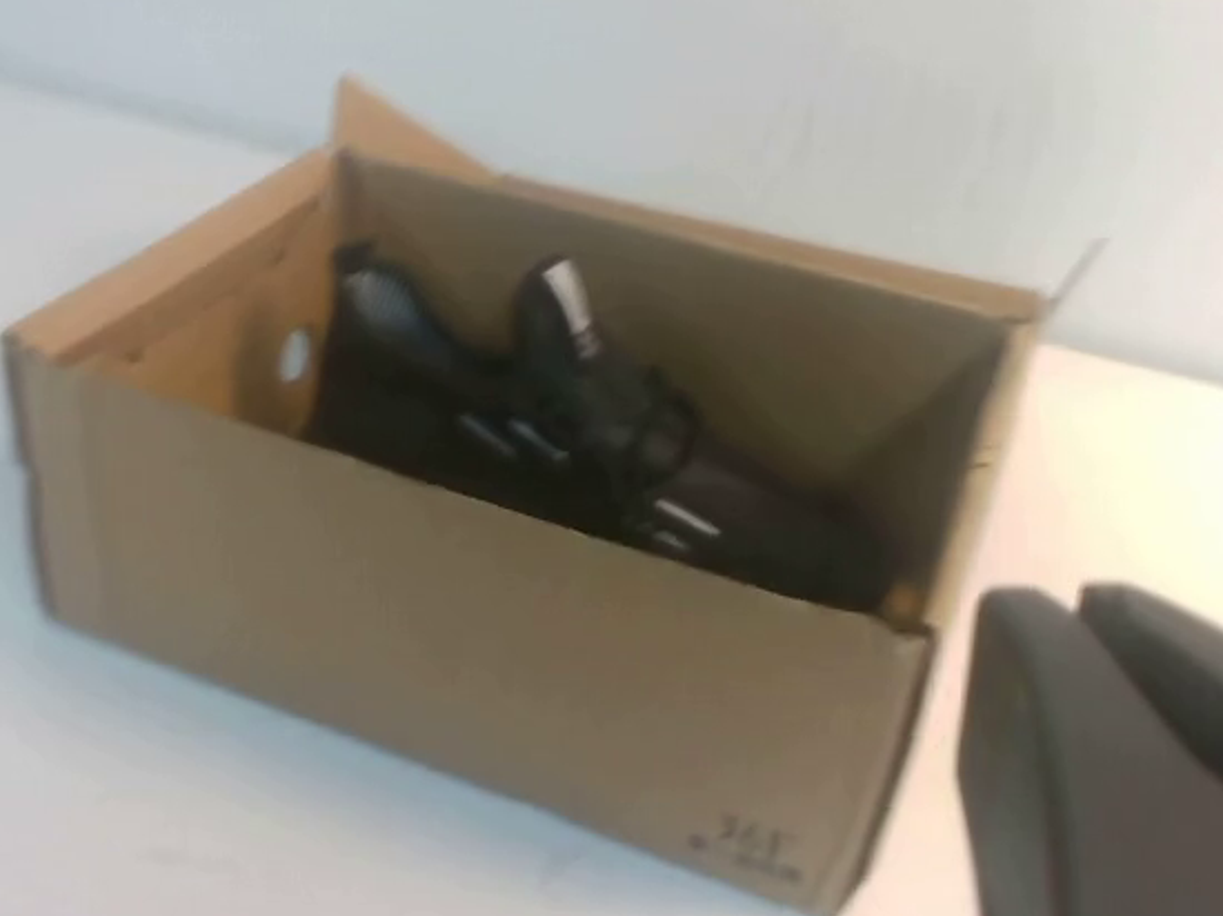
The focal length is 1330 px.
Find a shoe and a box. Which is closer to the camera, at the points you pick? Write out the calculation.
Shoe: pixel (559, 427), depth ≈ 51.4 cm
Box: pixel (416, 628), depth ≈ 42.5 cm
Depths: 42.5 < 51.4
Closer to the camera: box
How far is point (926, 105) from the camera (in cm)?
69.6
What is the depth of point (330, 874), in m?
0.425
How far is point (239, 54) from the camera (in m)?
0.889
